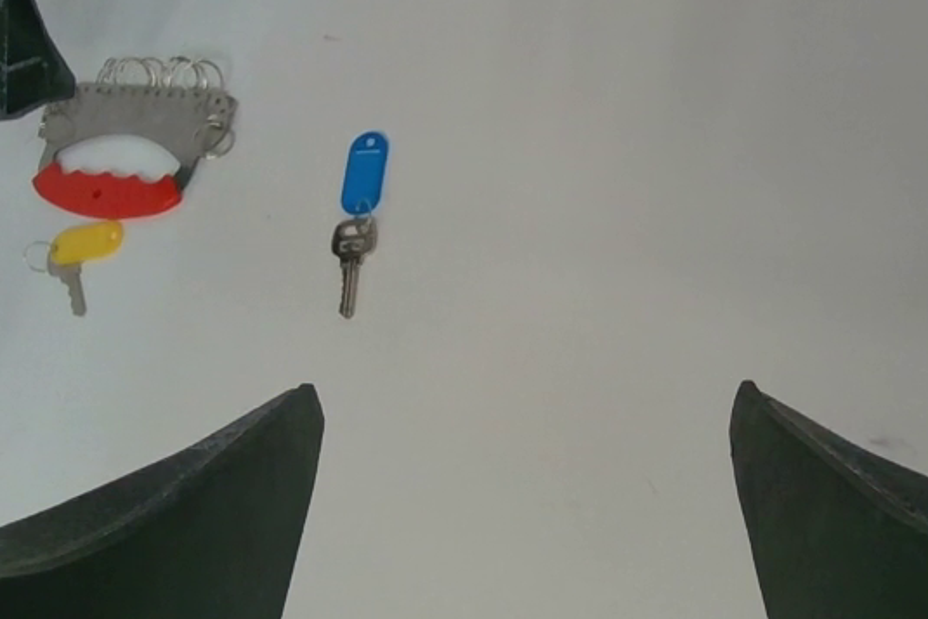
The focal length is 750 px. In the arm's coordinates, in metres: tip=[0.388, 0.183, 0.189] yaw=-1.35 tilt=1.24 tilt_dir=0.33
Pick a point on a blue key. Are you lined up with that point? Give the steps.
Blue key: pixel (368, 149)
Where the gripper would land if lowered vertically: (654, 496)
Offset right in the picture ≈ -0.141 m
Offset up in the picture ≈ 0.185 m
Picture right, in the arm's axes = (cos(yaw), sin(yaw)) = (cos(-1.35), sin(-1.35)) = (0.219, -0.976)
Picture up, in the arm's axes = (-sin(yaw), cos(yaw)) = (0.976, 0.219)
Move = offset right × picture right + offset up × picture up = -0.141 × (0.219, -0.976) + 0.185 × (0.976, 0.219) = (0.150, 0.178) m
Target = tip + move = (0.388, 0.183) + (0.150, 0.178) = (0.538, 0.361) m
Length of the move = √(0.150² + 0.178²) = 0.233 m
Lined up (within 0.02 m)? 0.233 ≥ 0.02, so no
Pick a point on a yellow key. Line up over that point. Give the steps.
Yellow key: pixel (87, 243)
Where the gripper would land if lowered vertically: (654, 496)
Offset right in the picture ≈ -0.325 m
Offset up in the picture ≈ 0.156 m
Picture right, in the arm's axes = (cos(yaw), sin(yaw)) = (cos(-1.35), sin(-1.35)) = (0.219, -0.976)
Picture up, in the arm's axes = (-sin(yaw), cos(yaw)) = (0.976, 0.219)
Move = offset right × picture right + offset up × picture up = -0.325 × (0.219, -0.976) + 0.156 × (0.976, 0.219) = (0.081, 0.351) m
Target = tip + move = (0.388, 0.183) + (0.081, 0.351) = (0.469, 0.534) m
Length of the move = √(0.081² + 0.351²) = 0.360 m
Lined up to begin with (within 0.02 m)? 0.360 ≥ 0.02, so no
